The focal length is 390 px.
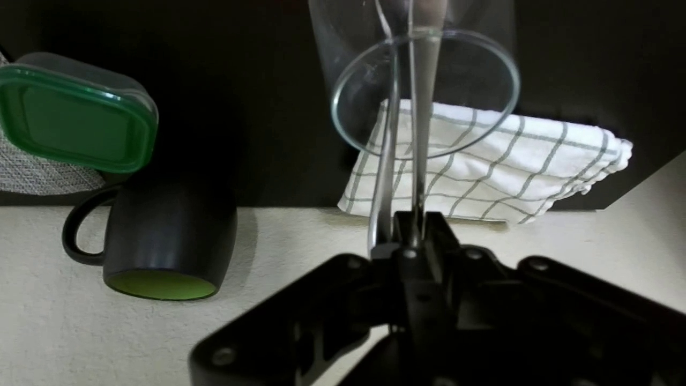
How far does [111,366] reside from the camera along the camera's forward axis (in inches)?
13.94

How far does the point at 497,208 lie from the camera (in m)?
0.420

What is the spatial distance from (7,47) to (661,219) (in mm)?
669

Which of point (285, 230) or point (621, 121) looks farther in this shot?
point (285, 230)

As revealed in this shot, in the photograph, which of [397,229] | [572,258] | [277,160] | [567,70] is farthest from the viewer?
[572,258]

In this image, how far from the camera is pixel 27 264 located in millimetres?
394

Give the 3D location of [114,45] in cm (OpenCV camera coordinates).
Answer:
(-14.6, -9.4, 24.9)

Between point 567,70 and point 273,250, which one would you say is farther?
point 273,250

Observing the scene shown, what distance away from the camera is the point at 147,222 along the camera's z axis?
307mm

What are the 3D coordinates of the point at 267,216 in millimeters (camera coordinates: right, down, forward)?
(-89, 25, 445)

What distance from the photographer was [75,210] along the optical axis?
13.41 inches

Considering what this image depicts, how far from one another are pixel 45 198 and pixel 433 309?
457 millimetres

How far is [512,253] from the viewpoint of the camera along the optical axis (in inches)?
17.82

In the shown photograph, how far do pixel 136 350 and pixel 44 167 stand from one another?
0.599 feet

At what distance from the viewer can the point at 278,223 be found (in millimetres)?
442

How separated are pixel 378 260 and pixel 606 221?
470 mm

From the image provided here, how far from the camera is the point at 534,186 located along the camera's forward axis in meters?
0.360
